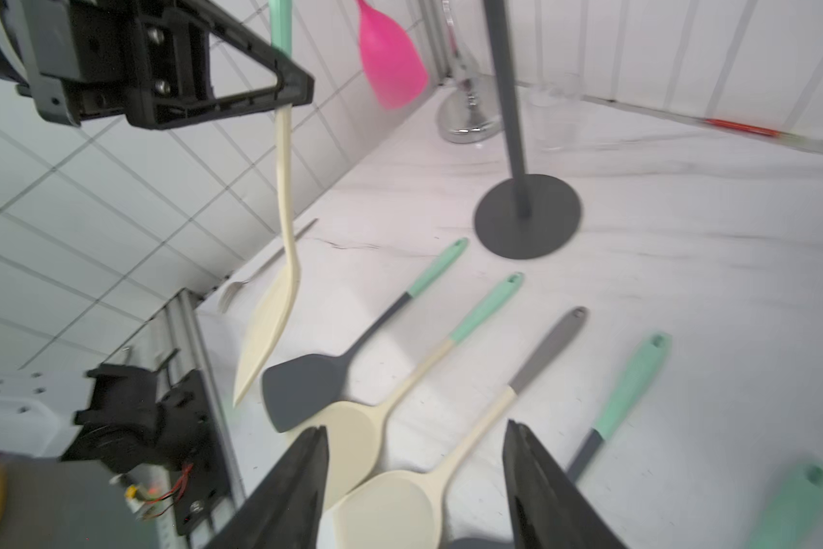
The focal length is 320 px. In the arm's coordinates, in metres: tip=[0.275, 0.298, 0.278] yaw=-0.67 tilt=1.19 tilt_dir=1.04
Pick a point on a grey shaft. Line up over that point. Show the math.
Grey shaft: pixel (565, 330)
Going straight down, the gripper lands at: (511, 517)
Offset right in the image ≈ 0.085 m
Offset up in the image ≈ 0.149 m
Image right, in the arm's axes = (cos(yaw), sin(yaw)) = (cos(-0.67), sin(-0.67)) = (0.784, -0.621)
Image up, in the arm's axes = (-sin(yaw), cos(yaw)) = (0.621, 0.784)
Move = offset right × image right + offset up × image up = 0.085 × (0.784, -0.621) + 0.149 × (0.621, 0.784) = (0.159, 0.064) m
Goal = tip + move = (0.275, 0.298) + (0.159, 0.064) = (0.434, 0.362) m
Length of the move = √(0.159² + 0.064²) = 0.171 m
Lined up before the move (within 0.02 m)? 0.171 ≥ 0.02, so no
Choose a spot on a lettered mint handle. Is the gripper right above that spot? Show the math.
Lettered mint handle: pixel (504, 289)
Going straight down, the gripper lands at: (511, 517)
Offset right in the image ≈ 0.031 m, after correcting for the viewing angle (in raw pixels, the point is left of the landing spot)
Offset up in the image ≈ 0.207 m
Image right, in the arm's axes = (cos(yaw), sin(yaw)) = (cos(-0.67), sin(-0.67)) = (0.784, -0.621)
Image up, in the arm's axes = (-sin(yaw), cos(yaw)) = (0.621, 0.784)
Move = offset right × image right + offset up × image up = 0.031 × (0.784, -0.621) + 0.207 × (0.621, 0.784) = (0.153, 0.143) m
Goal = tip + move = (0.275, 0.298) + (0.153, 0.143) = (0.428, 0.441) m
Length of the move = √(0.153² + 0.143²) = 0.209 m
Lined up (within 0.02 m)? 0.209 ≥ 0.02, so no
